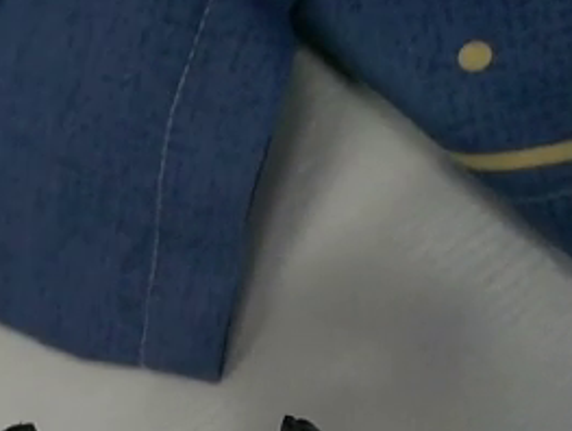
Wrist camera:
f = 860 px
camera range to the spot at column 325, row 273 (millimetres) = 228
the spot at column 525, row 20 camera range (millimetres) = 204
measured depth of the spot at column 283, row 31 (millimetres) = 202
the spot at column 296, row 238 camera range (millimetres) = 230
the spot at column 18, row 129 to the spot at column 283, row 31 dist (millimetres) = 70
